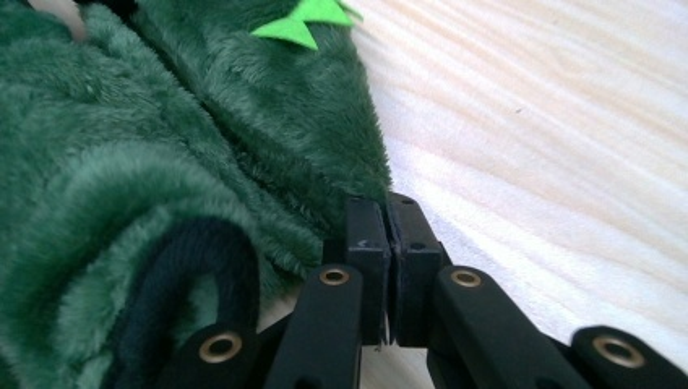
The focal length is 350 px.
Q: Guess how far the spot at (468, 188) is from the lens. Measure in mm. Number only.
A: 127
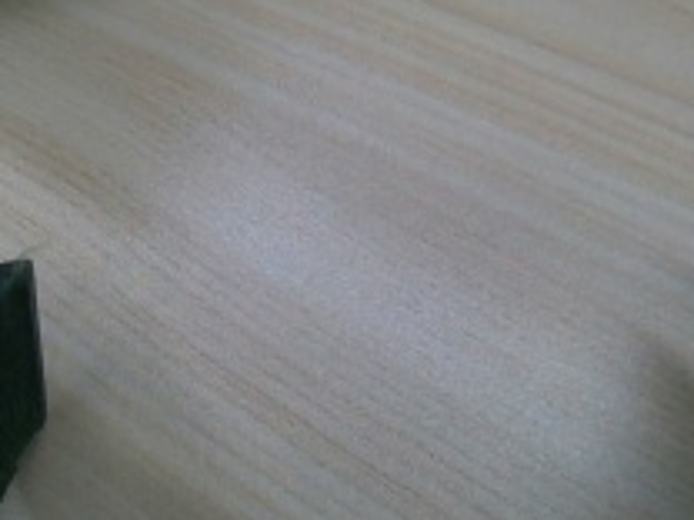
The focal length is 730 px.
Q: Guess how far the spot at (528, 381) is from the lens. Measure in mm. Number only.
A: 104
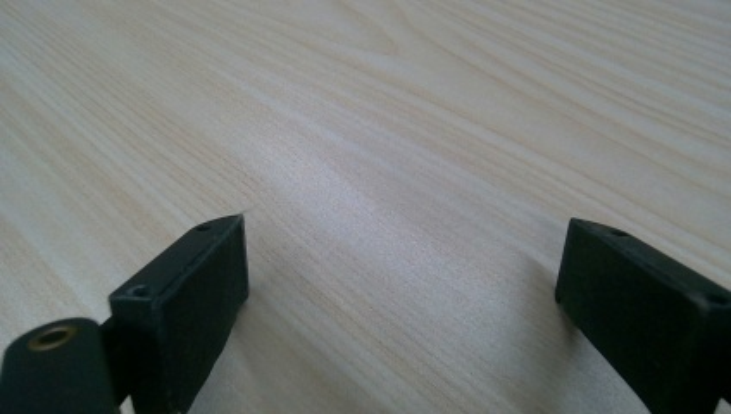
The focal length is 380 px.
Q: Guess how far the spot at (131, 114) is from the lens. Measure in mm. Number only.
A: 134
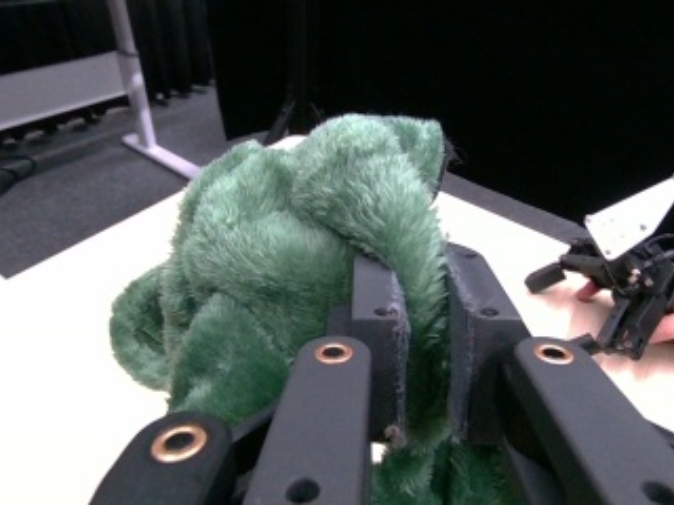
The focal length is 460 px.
Q: Guess how far the spot at (173, 169) is from the lens. Measure in mm. Number only.
A: 1770
